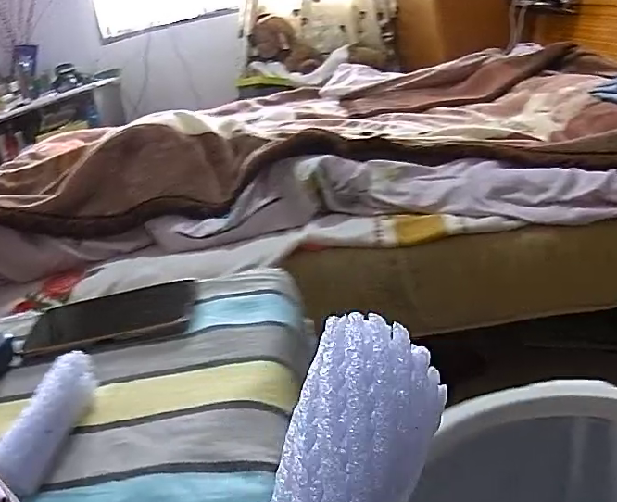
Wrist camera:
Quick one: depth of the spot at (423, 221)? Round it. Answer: 0.89 m
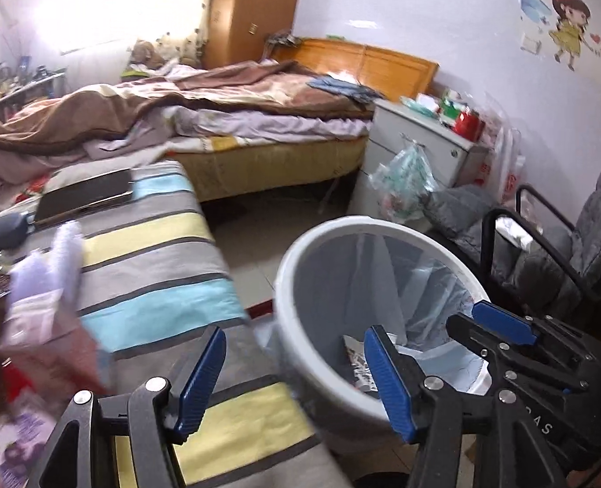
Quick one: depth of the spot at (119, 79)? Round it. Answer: 1.78 m
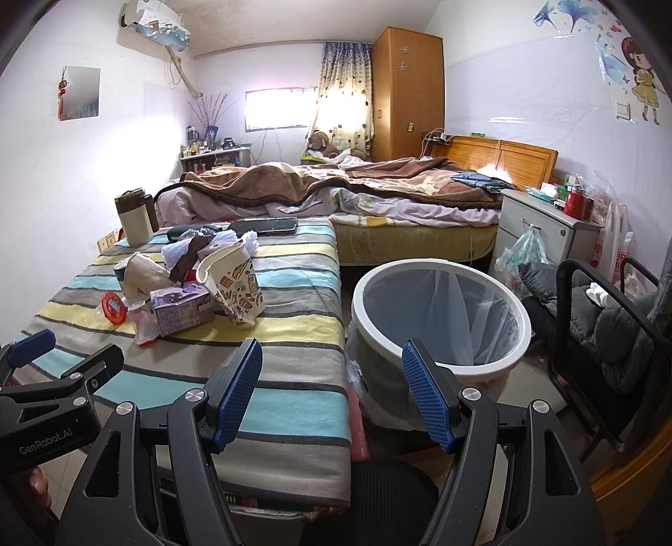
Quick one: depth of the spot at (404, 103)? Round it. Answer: 1.90 m
